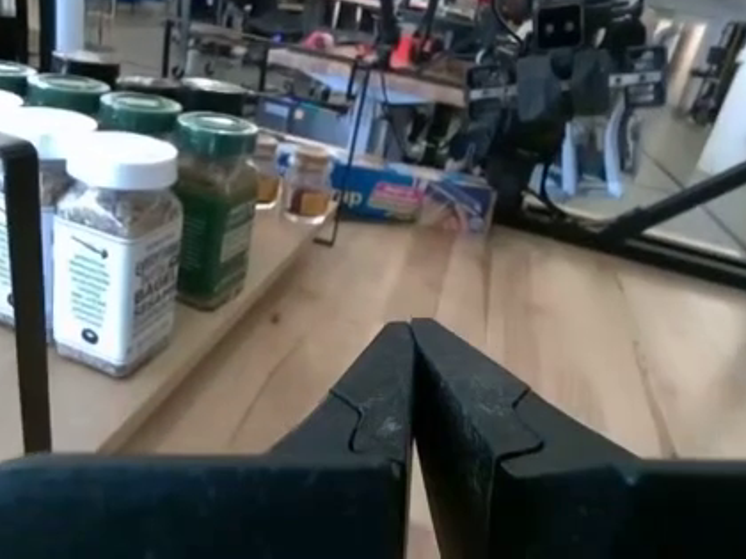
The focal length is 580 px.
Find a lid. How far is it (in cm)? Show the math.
Position in the image: (119, 160)
Opposite edges: (68, 160), (176, 160)
Span in the image = 176 - 68 = 108 px
Real span ≈ 3.7 cm
Depth = focal length · real span / span in the image = 580 · 3.7 / 108 = 19.9 cm
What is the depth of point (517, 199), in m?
0.701
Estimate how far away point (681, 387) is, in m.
0.425
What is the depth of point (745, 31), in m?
3.465
